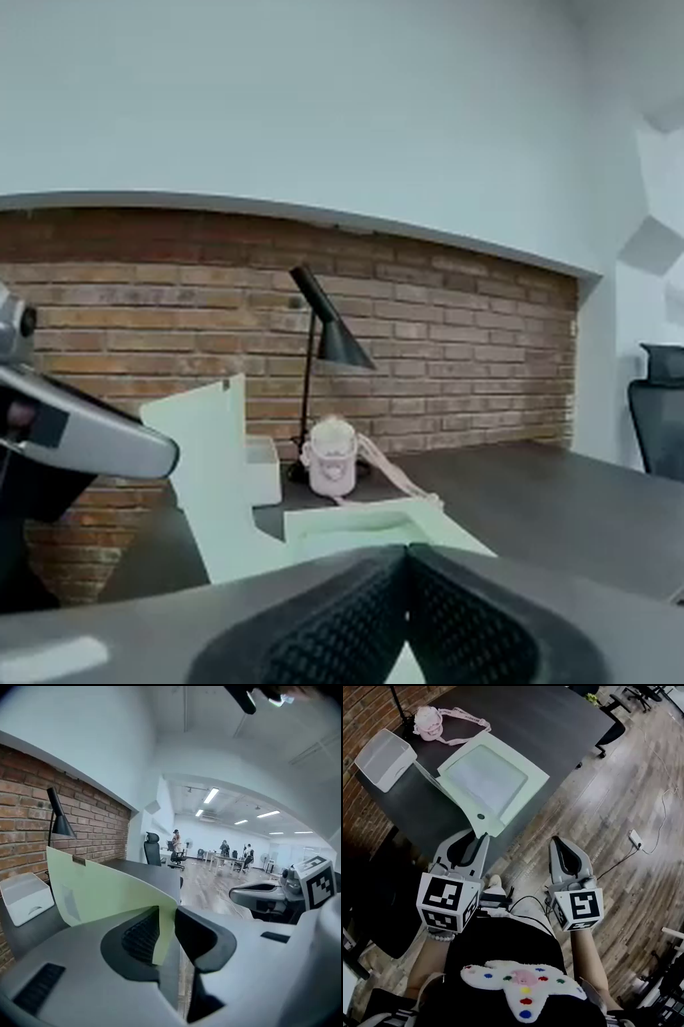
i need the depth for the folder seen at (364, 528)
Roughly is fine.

52 cm

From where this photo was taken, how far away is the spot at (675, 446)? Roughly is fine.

87 cm

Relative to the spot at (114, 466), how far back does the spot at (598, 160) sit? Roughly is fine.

96 cm

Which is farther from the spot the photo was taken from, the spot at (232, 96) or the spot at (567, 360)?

the spot at (567, 360)

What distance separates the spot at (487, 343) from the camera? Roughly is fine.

113 cm

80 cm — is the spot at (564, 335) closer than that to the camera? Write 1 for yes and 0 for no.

0

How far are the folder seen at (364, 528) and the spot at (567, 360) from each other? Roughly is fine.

117 cm

